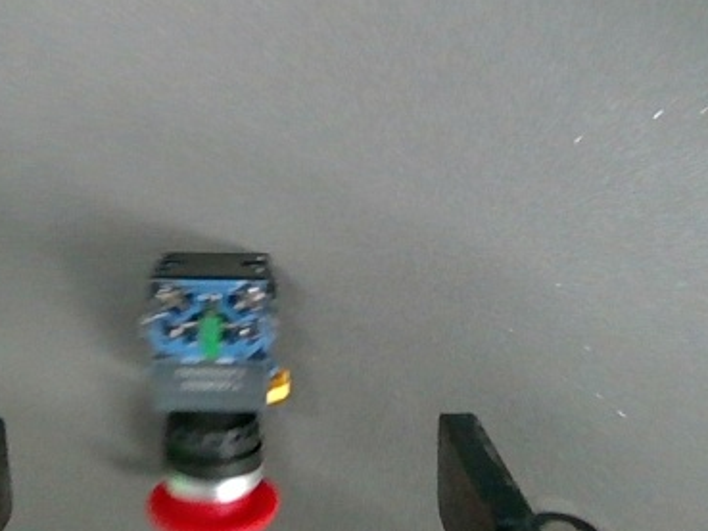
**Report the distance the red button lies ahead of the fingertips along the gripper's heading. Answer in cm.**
4.6 cm

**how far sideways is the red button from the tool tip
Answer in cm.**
left: 0.7 cm

